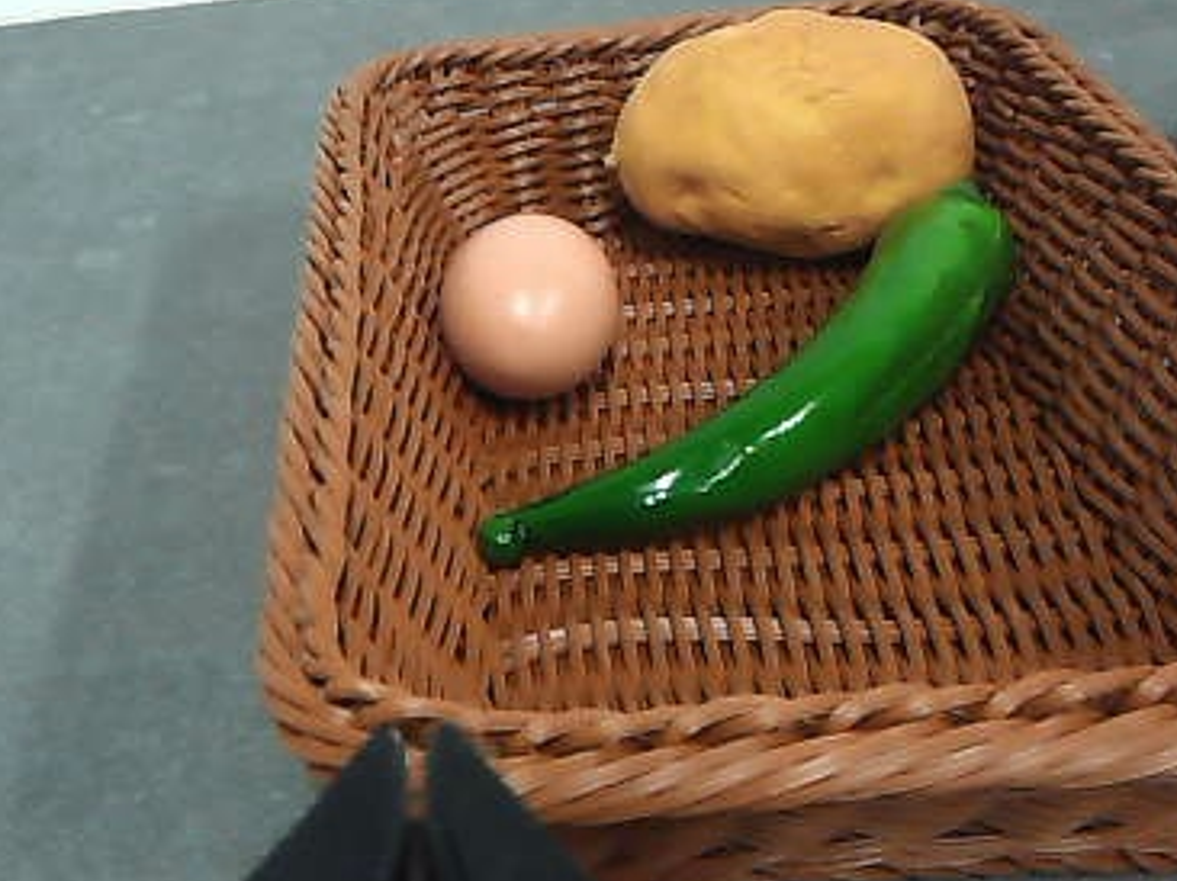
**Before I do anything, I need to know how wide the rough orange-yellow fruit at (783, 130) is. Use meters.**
Close to 0.064 meters.

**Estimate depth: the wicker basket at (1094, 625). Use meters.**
0.281 meters or so.

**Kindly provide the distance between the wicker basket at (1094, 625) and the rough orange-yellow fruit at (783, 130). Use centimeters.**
They're about 14.7 centimeters apart.

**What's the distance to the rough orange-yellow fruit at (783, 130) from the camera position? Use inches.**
The depth is 14.5 inches.

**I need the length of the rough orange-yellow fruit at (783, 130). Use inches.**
It measures roughly 3.5 inches.

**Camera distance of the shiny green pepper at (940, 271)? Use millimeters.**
The depth is 338 millimeters.

